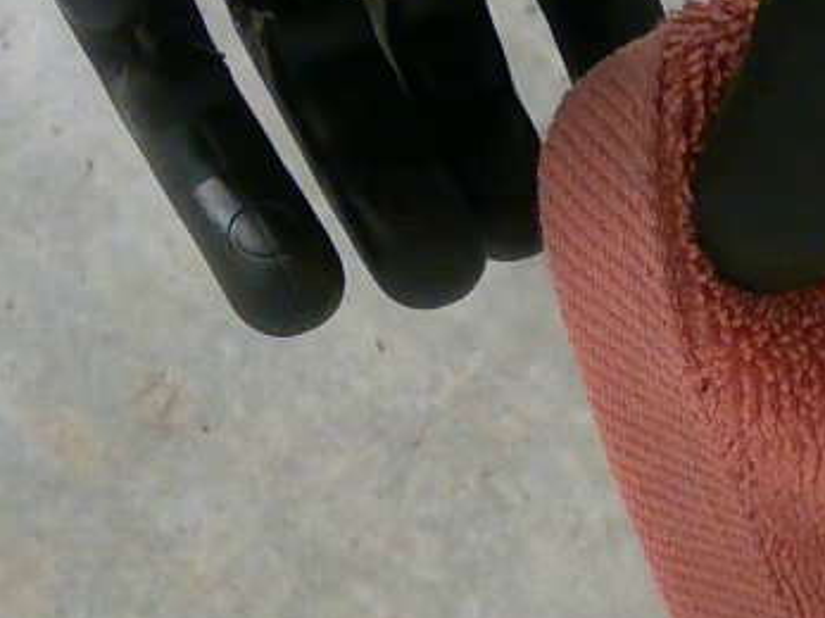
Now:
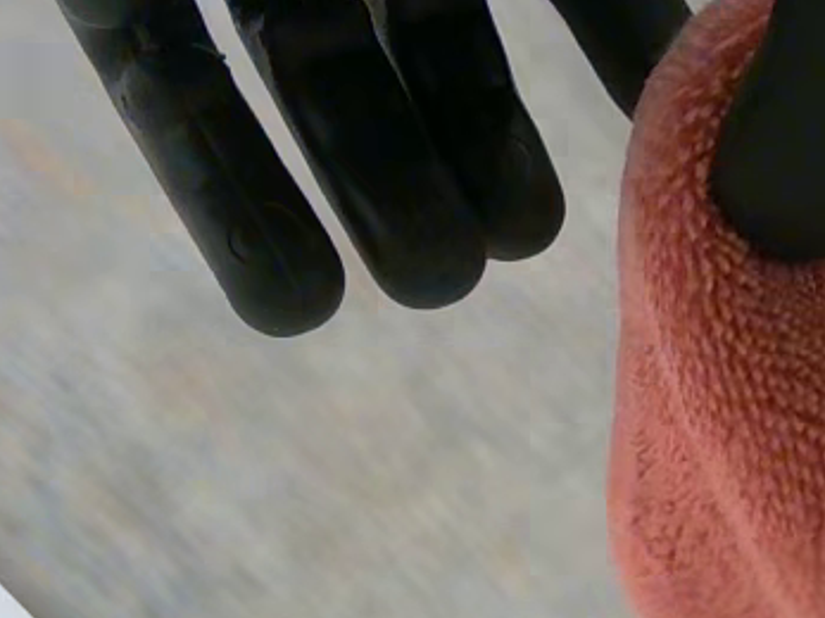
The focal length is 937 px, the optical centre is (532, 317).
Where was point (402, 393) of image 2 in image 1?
[264, 541]
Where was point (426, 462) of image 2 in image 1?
[302, 615]
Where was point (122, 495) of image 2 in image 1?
out of view
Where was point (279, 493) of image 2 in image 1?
out of view
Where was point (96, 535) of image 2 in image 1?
out of view
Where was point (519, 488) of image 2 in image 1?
out of view
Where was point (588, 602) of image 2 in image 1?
out of view
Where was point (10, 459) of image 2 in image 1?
out of view
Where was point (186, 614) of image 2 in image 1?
out of view
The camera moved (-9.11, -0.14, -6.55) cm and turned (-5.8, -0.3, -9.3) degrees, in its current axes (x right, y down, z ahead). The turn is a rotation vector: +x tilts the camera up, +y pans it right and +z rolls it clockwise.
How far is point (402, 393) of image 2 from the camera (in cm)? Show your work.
Same point in image 1: (264, 541)
Lens distortion: small
Without the rotation = (264, 541) rotated by (5.8, 0.3, 9.3) degrees = (249, 398)
Parallax in x = 249 - 402 = -153 px
Pixels from centre = 249 - 532 = -283 px
Depth = (focal length * move right - pixels from centre * move ahead) / parallax = (937 * (-9.11) - (-283) * (-6.55)) / (-153) = (-8536.07 - 1853.65) / (-153) = -10389.72 / (-153) = 67.9 cm
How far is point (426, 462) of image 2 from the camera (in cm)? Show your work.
Same point in image 1: (302, 615)
Lens distortion: small
Without the rotation = (302, 615) rotated by (5.8, 0.3, 9.3) degrees = (276, 474)
Parallax in x = 276 - 426 = -150 px
Pixels from centre = 276 - 532 = -256 px
Depth = (focal length * move right - pixels from centre * move ahead) / parallax = (937 * (-9.11) - (-256) * (-6.55)) / (-150) = (-8536.07 - 1676.8) / (-150) = -10212.87 / (-150) = 68.1 cm
